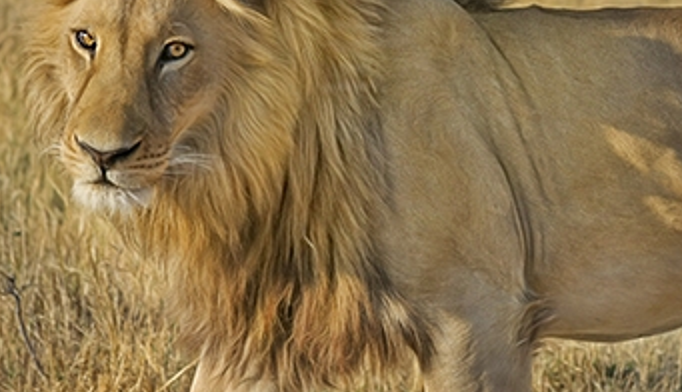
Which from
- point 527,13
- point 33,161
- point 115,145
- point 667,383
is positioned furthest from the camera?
point 33,161

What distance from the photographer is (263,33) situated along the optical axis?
629 centimetres

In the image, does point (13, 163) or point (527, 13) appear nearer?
point (527, 13)

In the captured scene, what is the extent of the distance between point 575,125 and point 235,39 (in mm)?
716

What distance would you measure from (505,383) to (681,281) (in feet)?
1.80

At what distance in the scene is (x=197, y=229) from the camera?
6543 millimetres

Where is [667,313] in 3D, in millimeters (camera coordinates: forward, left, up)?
(6969, -560, -201)

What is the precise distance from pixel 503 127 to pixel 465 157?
0.18 m

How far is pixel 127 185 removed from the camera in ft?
19.5

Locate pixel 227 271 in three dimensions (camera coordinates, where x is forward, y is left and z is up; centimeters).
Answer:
(663, 19, -12)

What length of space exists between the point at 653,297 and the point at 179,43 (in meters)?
1.13

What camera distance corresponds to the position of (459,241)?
20.9ft

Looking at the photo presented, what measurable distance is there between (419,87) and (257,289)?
445mm

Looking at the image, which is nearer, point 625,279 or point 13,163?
point 625,279

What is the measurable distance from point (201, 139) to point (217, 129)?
0.04 m

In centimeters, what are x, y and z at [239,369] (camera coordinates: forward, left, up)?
(680, 17, -29)

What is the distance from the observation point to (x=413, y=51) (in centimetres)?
653

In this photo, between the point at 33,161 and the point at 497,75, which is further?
the point at 33,161

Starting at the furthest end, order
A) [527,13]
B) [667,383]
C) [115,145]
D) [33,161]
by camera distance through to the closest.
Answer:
[33,161] > [667,383] > [527,13] > [115,145]

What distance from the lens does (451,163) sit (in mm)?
6420

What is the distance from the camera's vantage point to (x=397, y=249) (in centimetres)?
635

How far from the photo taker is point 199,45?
617 centimetres

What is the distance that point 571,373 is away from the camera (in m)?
9.34
